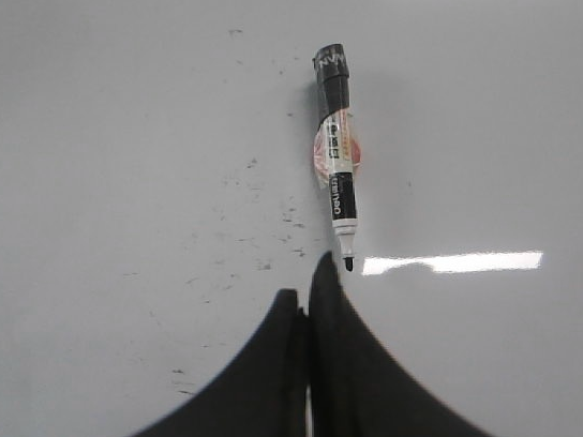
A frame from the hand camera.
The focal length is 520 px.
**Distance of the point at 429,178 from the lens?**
33.2 cm

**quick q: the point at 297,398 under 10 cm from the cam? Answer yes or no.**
yes

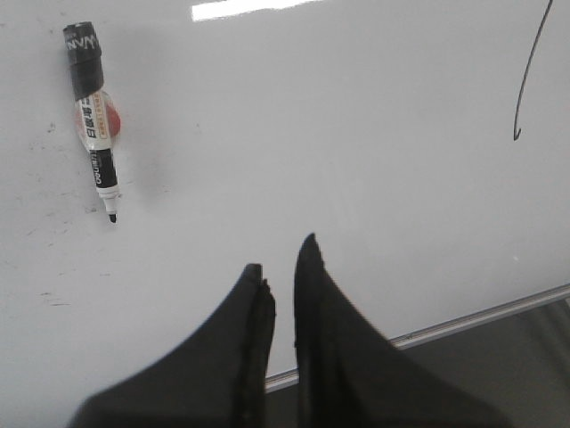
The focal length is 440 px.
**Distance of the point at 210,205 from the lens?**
36.3 cm

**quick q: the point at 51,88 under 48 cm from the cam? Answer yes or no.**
yes

